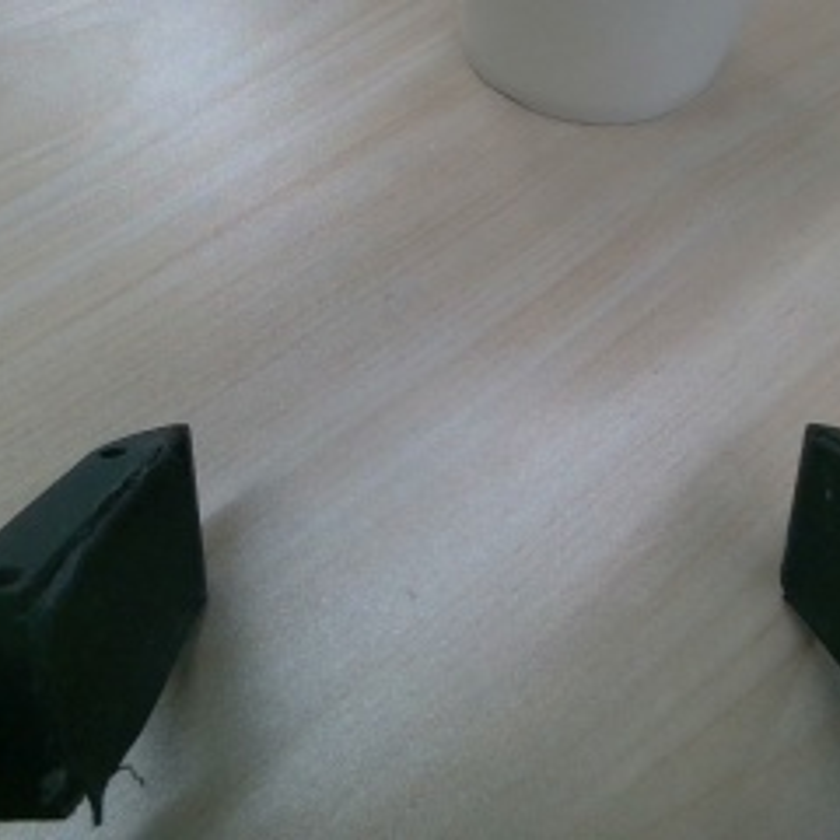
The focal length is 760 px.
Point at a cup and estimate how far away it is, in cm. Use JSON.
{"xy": [593, 61], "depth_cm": 14.0}
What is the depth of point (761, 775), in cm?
9.7
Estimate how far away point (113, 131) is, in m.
0.149
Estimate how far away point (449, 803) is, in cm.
9.7
